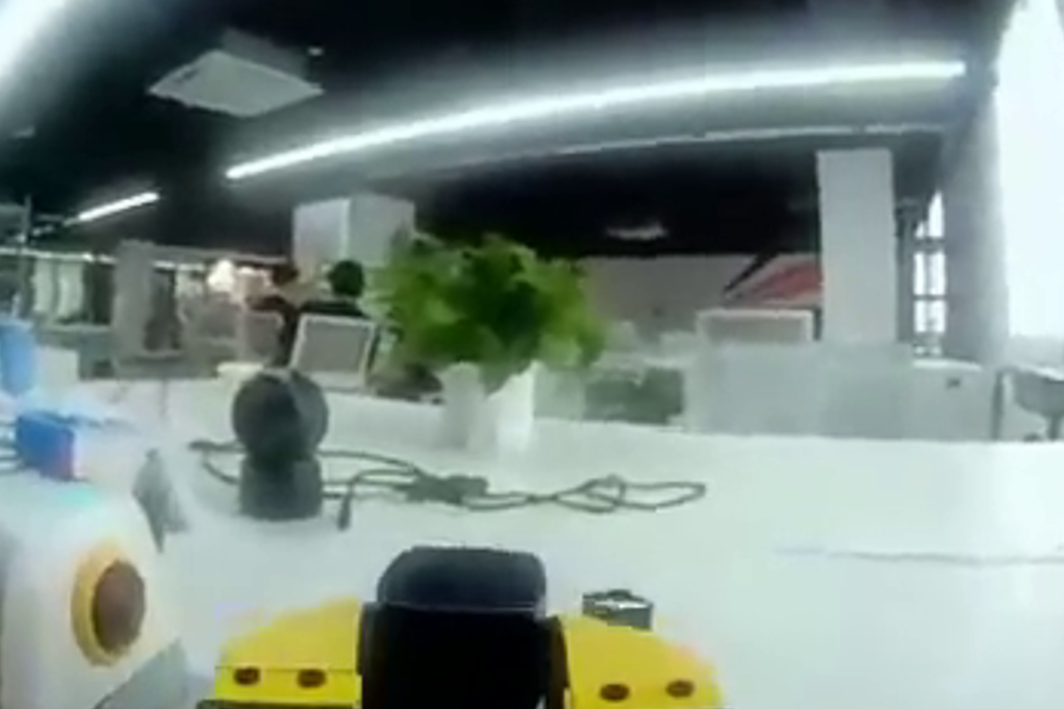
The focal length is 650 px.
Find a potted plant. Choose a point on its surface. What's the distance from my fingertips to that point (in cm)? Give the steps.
Where the fingertips would meet: at (545, 567), depth ≈ 12.8 cm
Potted plant: at (492, 311), depth ≈ 87.7 cm
Ahead = object depth - fingertip depth = 87.7 - 12.8 = 74.9 cm
Right of the fingertips ≈ -1.1 cm
Down from the fingertips ≈ -4.3 cm
Distance = sqrt(ahead^2 + right^2 + down^2) = sqrt(74.9^2 + (-1.1)^2 + (-4.3)^2) = 75.0 cm
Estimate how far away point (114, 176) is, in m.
4.867
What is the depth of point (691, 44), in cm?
342.2
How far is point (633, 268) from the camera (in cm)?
507.7
